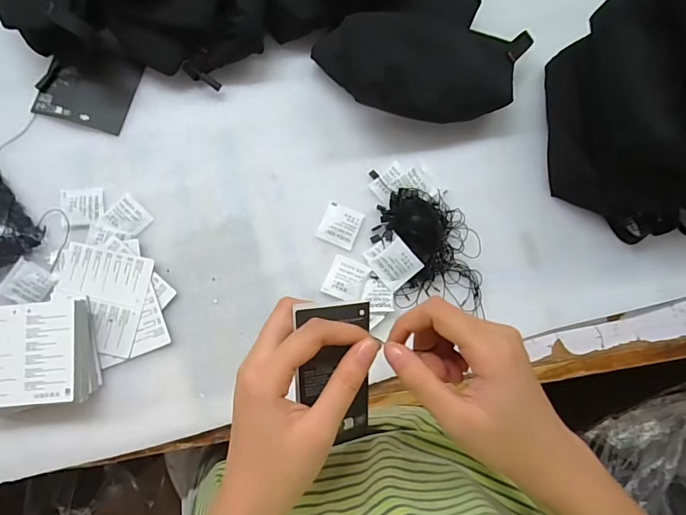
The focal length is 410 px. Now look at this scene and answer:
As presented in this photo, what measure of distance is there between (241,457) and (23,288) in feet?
1.083

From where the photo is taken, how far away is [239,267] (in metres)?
0.424

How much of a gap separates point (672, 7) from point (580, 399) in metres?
0.468

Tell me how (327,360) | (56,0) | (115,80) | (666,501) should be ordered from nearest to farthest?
(327,360)
(56,0)
(115,80)
(666,501)

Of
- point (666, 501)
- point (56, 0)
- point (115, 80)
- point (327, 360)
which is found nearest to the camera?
point (327, 360)

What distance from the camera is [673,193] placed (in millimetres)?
401

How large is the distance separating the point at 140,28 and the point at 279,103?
156mm

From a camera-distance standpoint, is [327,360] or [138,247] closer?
[327,360]

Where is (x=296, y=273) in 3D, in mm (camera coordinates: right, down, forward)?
(-49, 16, 424)

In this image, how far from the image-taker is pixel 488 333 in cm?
23.0

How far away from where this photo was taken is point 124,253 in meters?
0.414

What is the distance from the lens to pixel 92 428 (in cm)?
39.4

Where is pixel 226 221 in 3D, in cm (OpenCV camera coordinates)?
(-12.4, -3.8, 43.3)

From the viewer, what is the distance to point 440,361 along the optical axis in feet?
0.867

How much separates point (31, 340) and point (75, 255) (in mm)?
90

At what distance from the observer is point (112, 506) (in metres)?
0.552

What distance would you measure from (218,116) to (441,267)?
29.4 cm

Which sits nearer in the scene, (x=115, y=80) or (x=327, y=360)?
(x=327, y=360)

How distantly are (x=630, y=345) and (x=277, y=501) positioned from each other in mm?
399

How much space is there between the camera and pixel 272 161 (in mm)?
443

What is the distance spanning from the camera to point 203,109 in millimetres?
452

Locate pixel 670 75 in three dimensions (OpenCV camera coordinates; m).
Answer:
(0.277, -0.154, 0.348)
